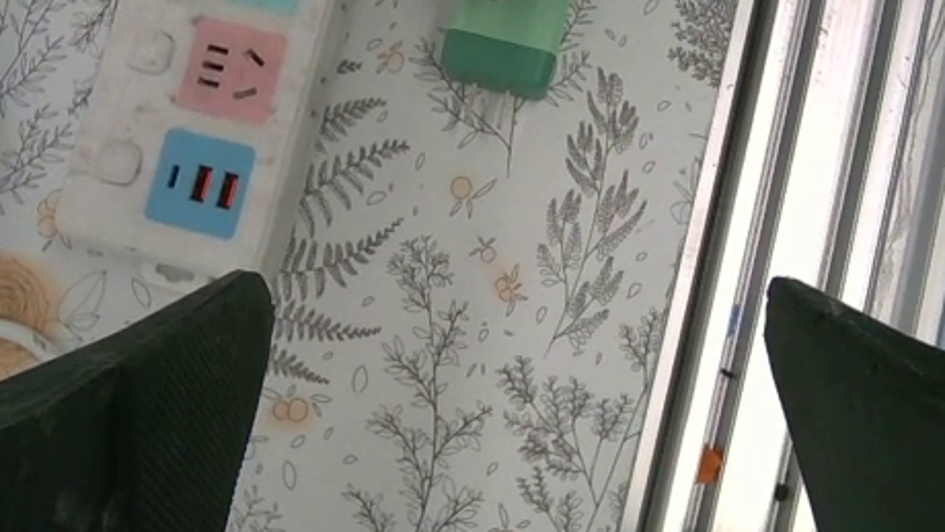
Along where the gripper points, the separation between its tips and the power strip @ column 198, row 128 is 11.9 cm.
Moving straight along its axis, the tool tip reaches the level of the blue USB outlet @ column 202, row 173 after 10.6 cm.
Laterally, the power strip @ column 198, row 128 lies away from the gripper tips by 11.4 cm to the left.
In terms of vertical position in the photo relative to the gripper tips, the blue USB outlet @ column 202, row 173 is further up.
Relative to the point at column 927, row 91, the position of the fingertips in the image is lower.
